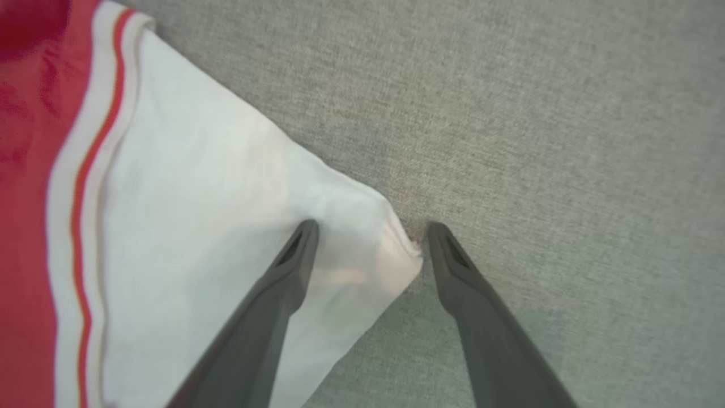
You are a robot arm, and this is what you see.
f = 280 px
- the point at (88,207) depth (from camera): 4 in
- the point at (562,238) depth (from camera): 4 in
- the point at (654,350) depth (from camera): 5 in
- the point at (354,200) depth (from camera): 4 in
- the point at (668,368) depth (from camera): 5 in
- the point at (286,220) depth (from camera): 4 in
